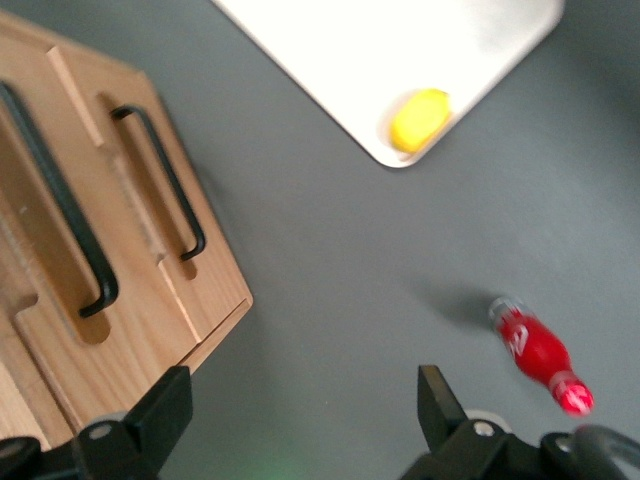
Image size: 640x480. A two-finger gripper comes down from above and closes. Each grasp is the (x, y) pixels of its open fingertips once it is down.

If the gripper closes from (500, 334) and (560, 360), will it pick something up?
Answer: No

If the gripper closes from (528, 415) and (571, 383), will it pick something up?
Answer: No

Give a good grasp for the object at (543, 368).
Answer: [[534, 393], [582, 364]]

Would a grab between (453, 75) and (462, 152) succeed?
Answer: No

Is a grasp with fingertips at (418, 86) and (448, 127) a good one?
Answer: Yes

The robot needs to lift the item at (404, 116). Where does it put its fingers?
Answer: [[396, 101], [439, 141]]

